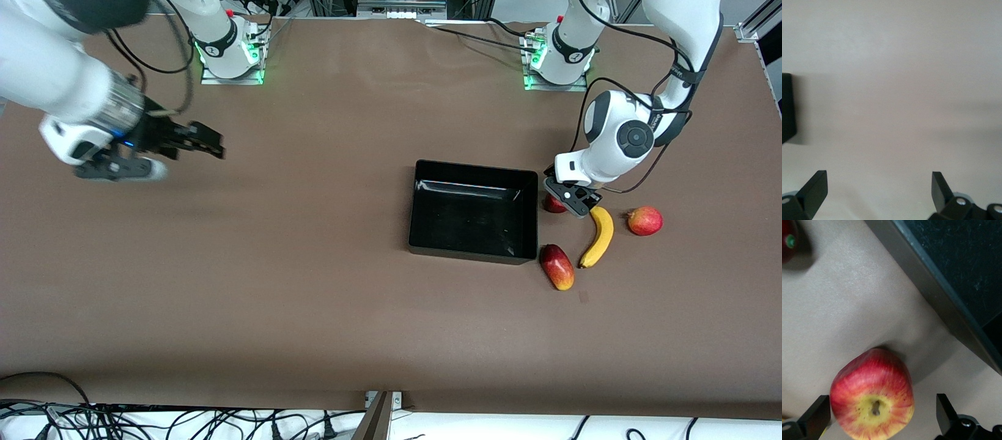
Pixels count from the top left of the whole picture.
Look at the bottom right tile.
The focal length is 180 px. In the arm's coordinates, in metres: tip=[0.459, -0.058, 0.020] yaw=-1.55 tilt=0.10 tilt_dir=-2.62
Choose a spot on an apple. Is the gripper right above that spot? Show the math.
Apple: pixel (871, 398)
Going straight down, the gripper lands at: (884, 398)
Gap right in the picture ~ -0.008 m
Gap up in the picture ~ 0.019 m
Picture right, in the arm's axes = (cos(yaw), sin(yaw)) = (cos(-1.55), sin(-1.55)) = (0.021, -1.000)
Picture up, in the arm's axes = (-sin(yaw), cos(yaw)) = (1.000, 0.021)
Move = gap right * picture right + gap up * picture up = -0.008 * (0.021, -1.000) + 0.019 * (1.000, 0.021) = (0.019, 0.008) m
Goal = tip + move = (0.459, -0.058) + (0.019, 0.008) = (0.478, -0.050) m
Length of the move = sqrt(0.019**2 + 0.008**2) = 0.021 m
Lined up (within 0.02 m)? 0.021 >= 0.02, so no
